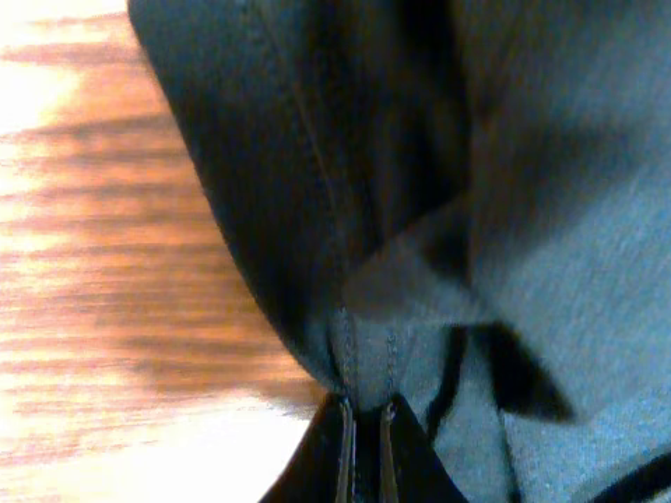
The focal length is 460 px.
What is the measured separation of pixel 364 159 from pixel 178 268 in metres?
0.040

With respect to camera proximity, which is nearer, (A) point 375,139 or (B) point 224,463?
(A) point 375,139

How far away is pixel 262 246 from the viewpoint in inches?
3.25

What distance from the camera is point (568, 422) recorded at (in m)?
0.097

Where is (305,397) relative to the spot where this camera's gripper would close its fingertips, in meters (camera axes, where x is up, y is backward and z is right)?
(0.003, -0.001, -0.013)

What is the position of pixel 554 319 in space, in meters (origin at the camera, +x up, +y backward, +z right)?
(-0.013, -0.083, 0.042)

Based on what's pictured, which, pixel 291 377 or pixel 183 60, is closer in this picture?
pixel 183 60

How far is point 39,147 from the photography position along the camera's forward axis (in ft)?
0.265

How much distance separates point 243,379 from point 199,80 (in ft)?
0.188

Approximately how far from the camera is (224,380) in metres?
0.094

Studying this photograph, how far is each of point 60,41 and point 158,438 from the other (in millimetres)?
77

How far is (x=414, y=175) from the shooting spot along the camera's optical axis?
0.078 metres

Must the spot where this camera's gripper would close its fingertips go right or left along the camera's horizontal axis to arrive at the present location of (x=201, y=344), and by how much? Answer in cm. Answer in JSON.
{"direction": "left", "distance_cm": 3.3}

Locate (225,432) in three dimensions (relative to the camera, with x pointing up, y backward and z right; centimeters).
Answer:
(-3.8, -9.8, -2.3)

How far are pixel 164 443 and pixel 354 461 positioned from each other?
0.170ft

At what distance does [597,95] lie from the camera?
0.071m

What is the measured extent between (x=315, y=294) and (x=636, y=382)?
71 millimetres

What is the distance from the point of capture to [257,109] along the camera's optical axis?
0.074m

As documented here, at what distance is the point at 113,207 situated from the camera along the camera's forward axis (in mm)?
84

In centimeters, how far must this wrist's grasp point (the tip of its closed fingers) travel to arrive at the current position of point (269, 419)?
2.1

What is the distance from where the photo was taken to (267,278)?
84 mm

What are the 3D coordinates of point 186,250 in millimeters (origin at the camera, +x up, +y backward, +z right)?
(0, -86, -27)

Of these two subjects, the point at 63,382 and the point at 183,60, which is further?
the point at 63,382
